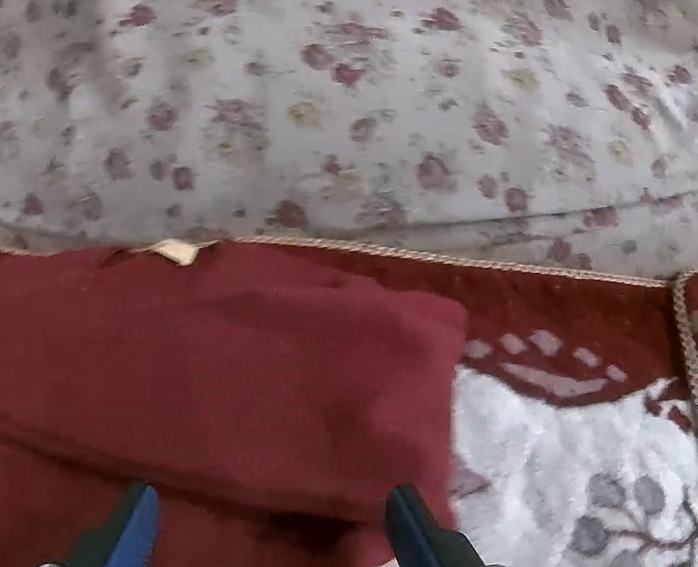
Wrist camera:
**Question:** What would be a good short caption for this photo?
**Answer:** Gripper reaching for folded clothing

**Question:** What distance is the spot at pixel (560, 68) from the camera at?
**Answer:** About 310 mm from the camera.

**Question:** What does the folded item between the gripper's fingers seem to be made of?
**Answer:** Soft woven or knitted fabric

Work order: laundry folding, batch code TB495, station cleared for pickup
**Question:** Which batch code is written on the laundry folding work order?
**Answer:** The batch code is TB495.

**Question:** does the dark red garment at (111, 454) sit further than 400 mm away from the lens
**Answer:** no

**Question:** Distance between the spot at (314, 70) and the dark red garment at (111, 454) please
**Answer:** Best guess: 302 mm.

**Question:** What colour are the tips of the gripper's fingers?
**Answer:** The gripper's fingertips look dark, with a bluish tint.

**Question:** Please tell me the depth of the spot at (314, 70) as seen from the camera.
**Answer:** Around 314 mm.

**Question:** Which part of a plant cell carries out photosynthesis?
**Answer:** The chloroplast

